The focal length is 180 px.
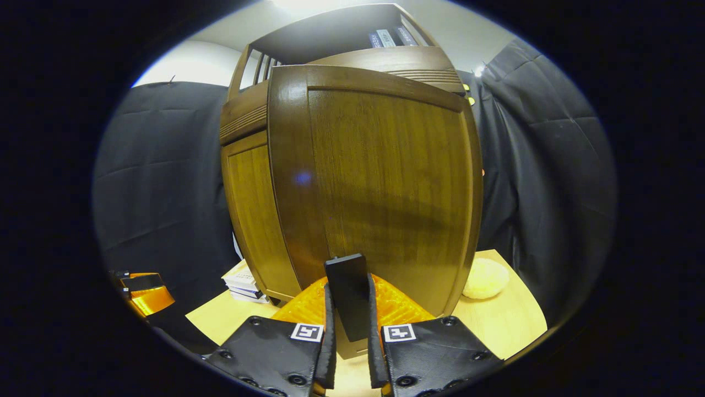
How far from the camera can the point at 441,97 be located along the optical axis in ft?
0.564

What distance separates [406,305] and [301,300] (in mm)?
67

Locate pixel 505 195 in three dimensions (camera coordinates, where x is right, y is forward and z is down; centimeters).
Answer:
(87.3, 73.3, -4.8)

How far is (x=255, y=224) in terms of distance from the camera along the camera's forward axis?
1.219ft

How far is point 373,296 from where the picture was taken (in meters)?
0.101

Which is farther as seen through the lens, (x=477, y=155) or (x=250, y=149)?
(x=250, y=149)

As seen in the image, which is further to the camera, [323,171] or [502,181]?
[502,181]

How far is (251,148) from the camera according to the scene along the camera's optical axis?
32.4cm

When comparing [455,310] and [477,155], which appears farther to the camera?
[455,310]

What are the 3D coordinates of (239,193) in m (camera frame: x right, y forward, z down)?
(-0.272, 0.361, -0.024)

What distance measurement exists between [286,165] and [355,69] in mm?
132

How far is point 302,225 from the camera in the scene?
14.9 centimetres

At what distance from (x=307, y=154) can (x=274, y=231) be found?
28.5cm

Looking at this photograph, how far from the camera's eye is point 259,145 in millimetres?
317

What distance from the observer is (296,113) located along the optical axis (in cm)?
12.7

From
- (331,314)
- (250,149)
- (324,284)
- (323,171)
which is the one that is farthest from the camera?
(250,149)

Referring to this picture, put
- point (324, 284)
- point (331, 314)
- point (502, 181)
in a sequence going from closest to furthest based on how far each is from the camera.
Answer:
point (331, 314) → point (324, 284) → point (502, 181)

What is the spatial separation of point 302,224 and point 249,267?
0.446m

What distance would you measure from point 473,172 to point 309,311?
0.893ft

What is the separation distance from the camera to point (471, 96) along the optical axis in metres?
0.762

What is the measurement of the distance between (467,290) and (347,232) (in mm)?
515

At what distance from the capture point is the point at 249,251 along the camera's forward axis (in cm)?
41.0

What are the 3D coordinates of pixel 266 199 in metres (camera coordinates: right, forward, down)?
(-0.185, 0.344, -0.008)
